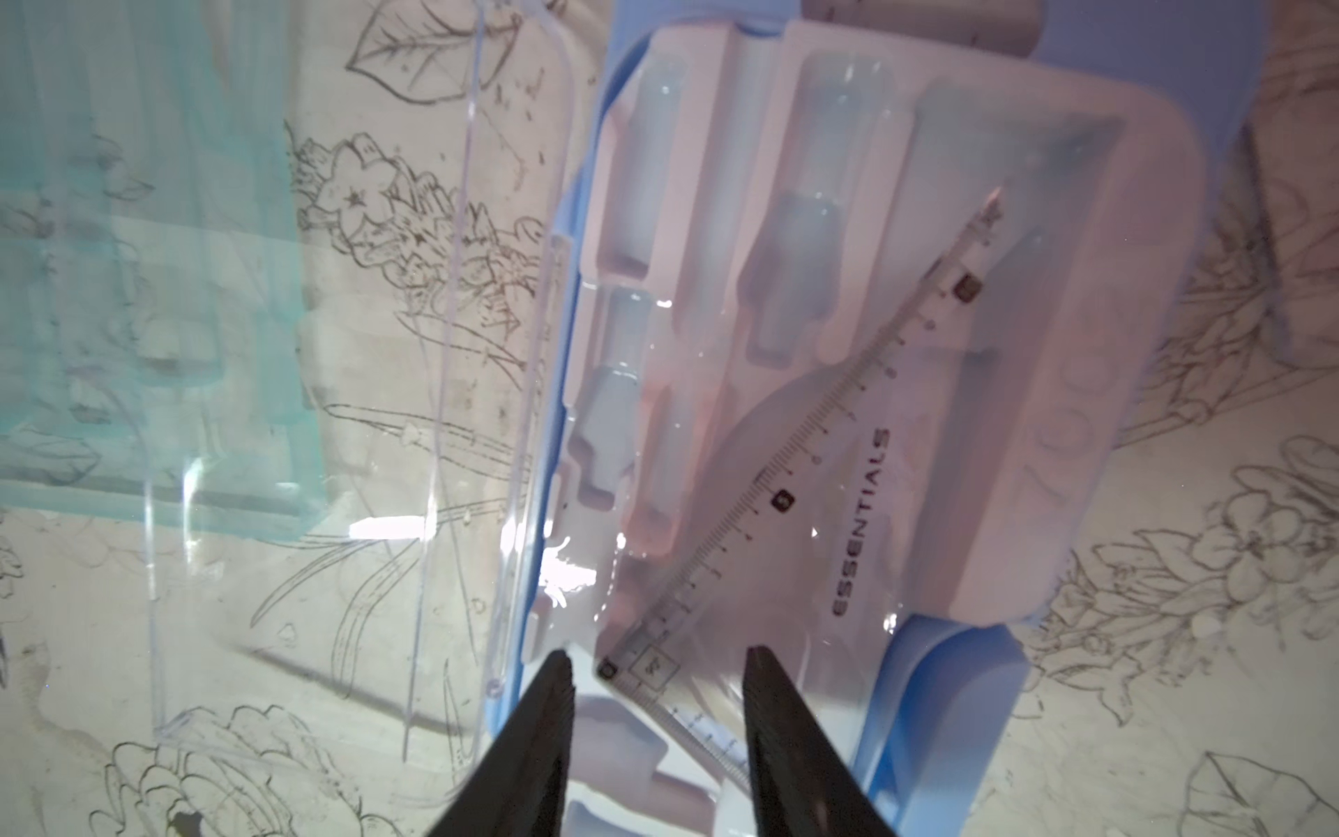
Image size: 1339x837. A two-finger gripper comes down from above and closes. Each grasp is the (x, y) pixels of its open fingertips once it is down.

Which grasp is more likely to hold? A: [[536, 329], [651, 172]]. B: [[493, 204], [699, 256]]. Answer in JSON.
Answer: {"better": "B", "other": "slips"}

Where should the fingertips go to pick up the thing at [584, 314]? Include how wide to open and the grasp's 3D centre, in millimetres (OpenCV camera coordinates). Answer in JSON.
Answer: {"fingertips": [[529, 226], [658, 249]], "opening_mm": 29, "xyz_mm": [-14, -35, 102]}

